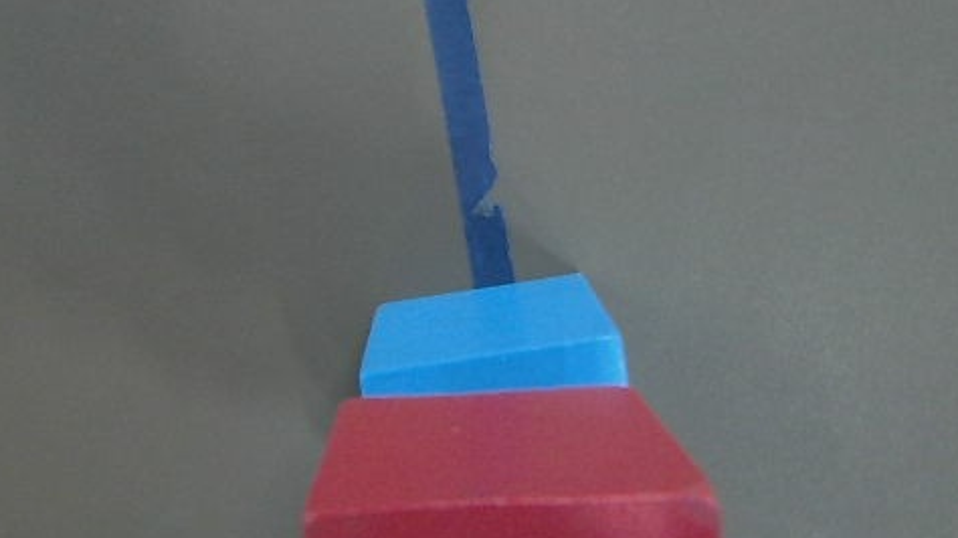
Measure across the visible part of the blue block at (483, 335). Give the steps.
Actual span ≈ 5.1 cm
Edge pixels: (368, 342), (616, 329)
Apparent span = sqrt((616 - 368)^2 + (342 - 329)^2) = 248 px
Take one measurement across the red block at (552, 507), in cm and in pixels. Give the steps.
Actual span ≈ 5.0 cm
Edge pixels: (308, 507), (718, 507)
Apparent span = 718 - 308 = 410 px
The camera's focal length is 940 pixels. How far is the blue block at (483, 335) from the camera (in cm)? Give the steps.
Depth = focal length * actual span / apparent span = 940 * 5.1 / 248 = 19.3 cm
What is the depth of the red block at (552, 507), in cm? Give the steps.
Depth = focal length * actual span / apparent span = 940 * 5.0 / 410 = 11.5 cm
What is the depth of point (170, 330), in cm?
22.5
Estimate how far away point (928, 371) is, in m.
0.226
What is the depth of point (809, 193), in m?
0.222
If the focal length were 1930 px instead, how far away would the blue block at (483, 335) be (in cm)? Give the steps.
Depth = focal length * actual span / apparent span = 1930 * 5.1 / 248 = 39.7 cm
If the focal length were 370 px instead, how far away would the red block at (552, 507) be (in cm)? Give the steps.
Depth = focal length * actual span / apparent span = 370 * 5.0 / 410 = 4.5 cm
